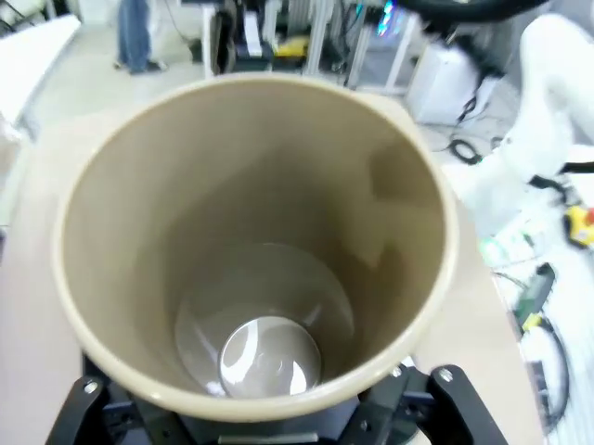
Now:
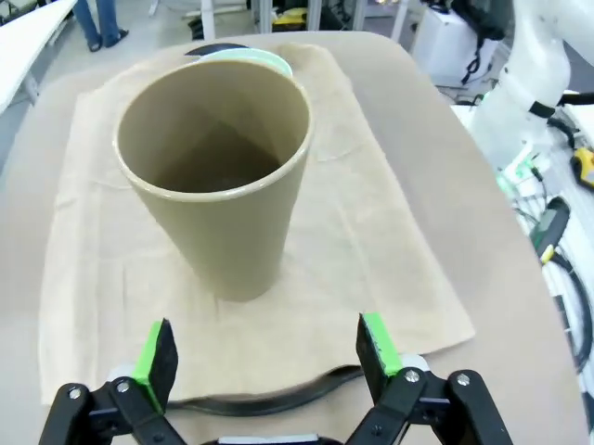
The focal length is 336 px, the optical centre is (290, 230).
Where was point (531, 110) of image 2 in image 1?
[530, 183]
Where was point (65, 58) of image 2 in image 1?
[65, 70]
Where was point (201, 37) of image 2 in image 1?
[202, 61]
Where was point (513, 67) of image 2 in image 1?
[516, 137]
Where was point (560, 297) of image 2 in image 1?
[538, 361]
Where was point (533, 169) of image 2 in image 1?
[525, 235]
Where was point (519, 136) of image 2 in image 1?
[515, 206]
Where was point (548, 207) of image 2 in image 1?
[536, 271]
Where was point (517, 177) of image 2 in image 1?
[508, 241]
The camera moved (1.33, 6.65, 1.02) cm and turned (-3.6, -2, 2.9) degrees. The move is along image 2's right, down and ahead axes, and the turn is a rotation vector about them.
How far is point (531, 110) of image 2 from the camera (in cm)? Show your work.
In image 1: (530, 183)
Lens distortion: too large to triangulate
Depth ≈ 41.9 cm
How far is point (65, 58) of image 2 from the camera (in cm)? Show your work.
In image 1: (65, 70)
Lens distortion: too large to triangulate
Depth ≈ 201.5 cm
